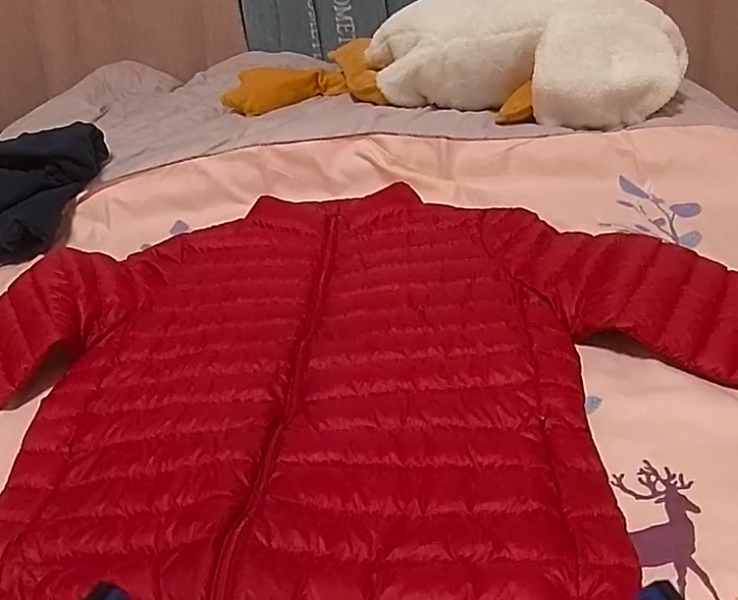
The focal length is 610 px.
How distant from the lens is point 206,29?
4.452 feet

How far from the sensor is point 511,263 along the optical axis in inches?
20.56

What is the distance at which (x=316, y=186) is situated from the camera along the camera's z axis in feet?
2.510

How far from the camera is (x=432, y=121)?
2.706 feet

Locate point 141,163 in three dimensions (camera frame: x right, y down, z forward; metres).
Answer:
(-0.330, -0.211, 0.833)

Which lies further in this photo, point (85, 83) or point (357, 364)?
point (85, 83)

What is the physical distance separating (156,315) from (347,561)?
334 millimetres

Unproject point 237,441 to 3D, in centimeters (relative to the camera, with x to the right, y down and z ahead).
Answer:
(-8.1, 8.5, 35.6)

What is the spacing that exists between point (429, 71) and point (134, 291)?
0.545 m

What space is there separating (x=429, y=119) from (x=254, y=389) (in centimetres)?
55.7

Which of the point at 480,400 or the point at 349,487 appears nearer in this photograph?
the point at 349,487

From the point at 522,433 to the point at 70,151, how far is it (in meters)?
0.742

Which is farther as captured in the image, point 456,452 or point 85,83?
point 85,83

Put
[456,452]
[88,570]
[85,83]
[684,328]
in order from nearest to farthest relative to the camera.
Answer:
[88,570]
[456,452]
[684,328]
[85,83]

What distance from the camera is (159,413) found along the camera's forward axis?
39.5 cm

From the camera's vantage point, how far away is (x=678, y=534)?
0.288 meters

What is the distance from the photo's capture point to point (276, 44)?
4.540 feet

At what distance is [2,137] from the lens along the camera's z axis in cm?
114.9

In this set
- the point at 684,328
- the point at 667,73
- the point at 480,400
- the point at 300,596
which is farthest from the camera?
the point at 667,73

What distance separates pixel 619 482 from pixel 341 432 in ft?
0.570

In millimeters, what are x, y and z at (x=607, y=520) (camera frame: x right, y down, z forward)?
(129, 114, 289)

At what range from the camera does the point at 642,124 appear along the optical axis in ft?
2.566

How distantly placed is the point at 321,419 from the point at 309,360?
74 mm
